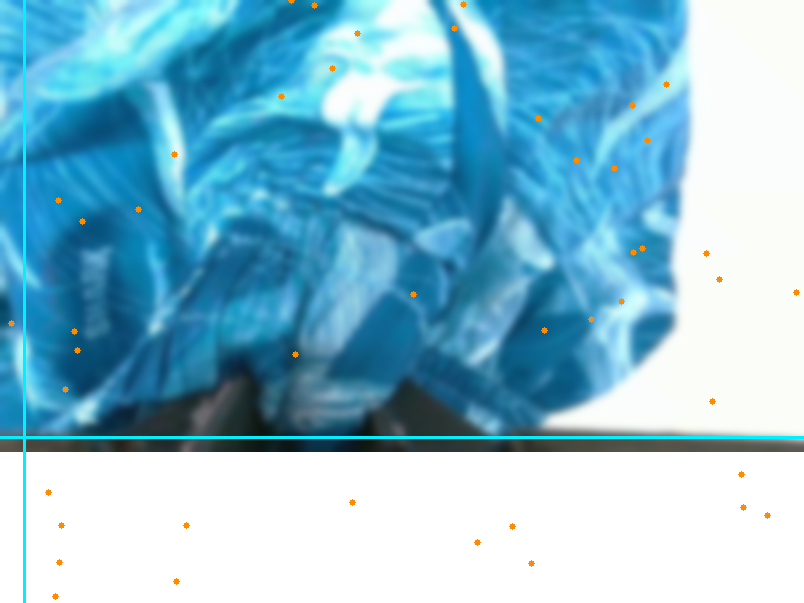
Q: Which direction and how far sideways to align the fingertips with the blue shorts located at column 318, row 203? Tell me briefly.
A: 0.2cm to the right or so.
